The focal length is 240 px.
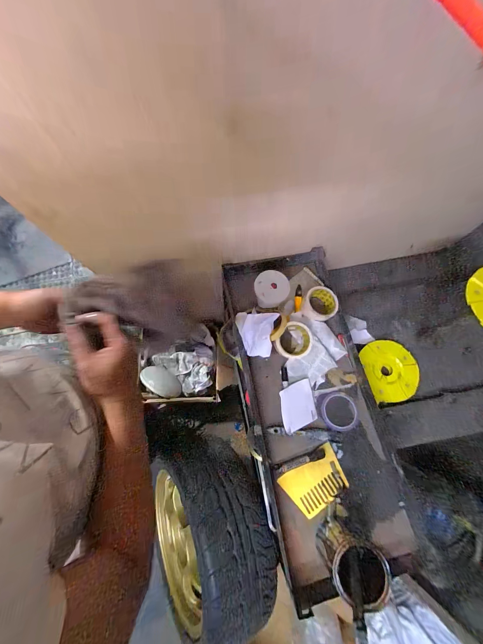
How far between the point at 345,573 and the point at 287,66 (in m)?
0.865

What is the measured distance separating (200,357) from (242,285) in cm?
48.0

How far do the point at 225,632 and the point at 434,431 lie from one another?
81.2cm

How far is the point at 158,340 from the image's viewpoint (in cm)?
111.5

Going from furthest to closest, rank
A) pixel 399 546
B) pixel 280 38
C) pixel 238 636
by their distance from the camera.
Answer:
pixel 238 636 > pixel 399 546 > pixel 280 38

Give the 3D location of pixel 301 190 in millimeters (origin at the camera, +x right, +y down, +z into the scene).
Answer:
(142, -312, 579)

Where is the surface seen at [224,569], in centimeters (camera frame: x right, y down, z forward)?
(-5.1, 76.1, 74.9)

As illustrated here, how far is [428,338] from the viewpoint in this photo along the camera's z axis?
2.598 ft

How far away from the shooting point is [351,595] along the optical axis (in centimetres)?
43.3

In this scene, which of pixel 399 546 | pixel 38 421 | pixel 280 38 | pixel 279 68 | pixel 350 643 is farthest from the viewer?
pixel 350 643

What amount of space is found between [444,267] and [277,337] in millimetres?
620

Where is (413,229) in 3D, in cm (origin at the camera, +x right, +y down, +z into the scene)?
(55.6, -29.9, 78.8)

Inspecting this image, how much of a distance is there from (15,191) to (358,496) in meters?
0.907

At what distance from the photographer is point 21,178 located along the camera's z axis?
1.299 feet

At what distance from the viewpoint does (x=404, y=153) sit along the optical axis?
1.773 ft

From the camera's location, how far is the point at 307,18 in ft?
0.982

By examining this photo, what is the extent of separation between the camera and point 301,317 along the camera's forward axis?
68.6 cm

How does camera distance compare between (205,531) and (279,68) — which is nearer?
(279,68)

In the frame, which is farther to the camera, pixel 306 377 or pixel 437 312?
pixel 437 312

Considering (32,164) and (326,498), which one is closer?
(32,164)

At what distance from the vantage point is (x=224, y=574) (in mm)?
742

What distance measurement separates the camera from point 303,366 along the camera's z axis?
664 mm

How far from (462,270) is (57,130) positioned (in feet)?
3.471
